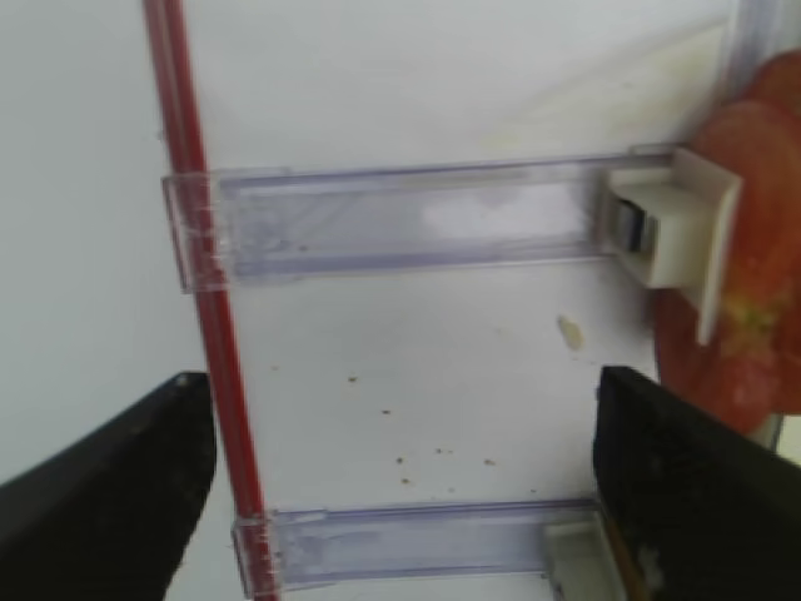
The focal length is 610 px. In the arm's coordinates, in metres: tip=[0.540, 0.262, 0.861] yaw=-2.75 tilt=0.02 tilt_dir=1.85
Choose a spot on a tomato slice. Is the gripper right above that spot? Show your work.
Tomato slice: at (744, 376)
Where the gripper would land: (402, 253)
Error right in the image ≈ 0.087 m
Error up in the image ≈ -0.013 m
Image right, in the arm's axes = (cos(yaw), sin(yaw)) = (cos(-2.75), sin(-2.75)) = (-0.924, -0.382)
Image up, in the arm's axes = (-sin(yaw), cos(yaw)) = (0.382, -0.924)
Move = error right · image right + error up · image up = 0.087 · (-0.924, -0.382) + (-0.013) · (0.382, -0.924) = (-0.085, -0.021) m
New position = tip + move = (0.540, 0.262) + (-0.085, -0.021) = (0.455, 0.241) m
Length of the move = √((-0.085)² + (-0.021)²) = 0.088 m
Lined up (within 0.02 m)? 0.088 ≥ 0.02, so no
